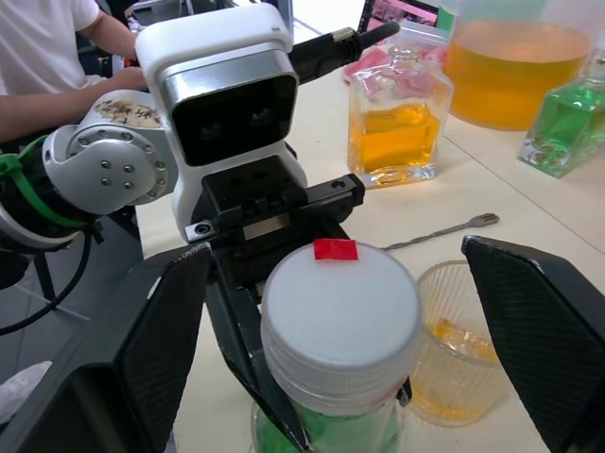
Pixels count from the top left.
1. Could you figure out which of the long spoon at <440, 232> and pixel <316, 414> is farther away?
the long spoon at <440, 232>
2. Compute the depth of pixel <65, 161> in camera coordinates.
20.2 centimetres
3. Order pixel <400, 356> and pixel <429, 126> by distance to the camera: which is closest?
pixel <400, 356>
4. Does the square bottle at <397, 118> fall at a range of less than 20 centimetres from the camera? (Y/N)
N
5. which one is more distant pixel <198, 99> or pixel <419, 64>
pixel <419, 64>
6. Say how far pixel <419, 64> is from the square bottle at <397, 118>.
5.7 centimetres
7. How far away does pixel <560, 113> sit from the point where this was shot?
40.3 centimetres
